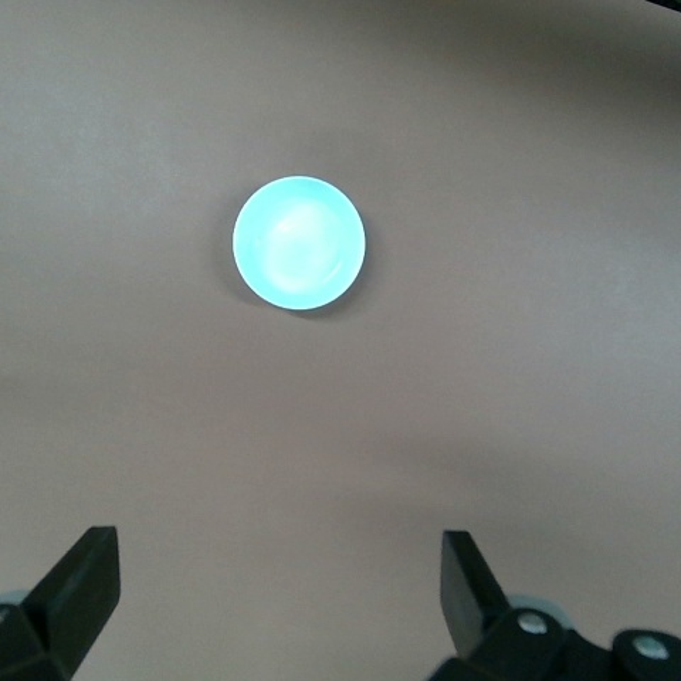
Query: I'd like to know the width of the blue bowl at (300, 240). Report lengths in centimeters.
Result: around 12.3 centimeters
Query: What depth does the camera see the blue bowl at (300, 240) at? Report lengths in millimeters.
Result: around 531 millimeters
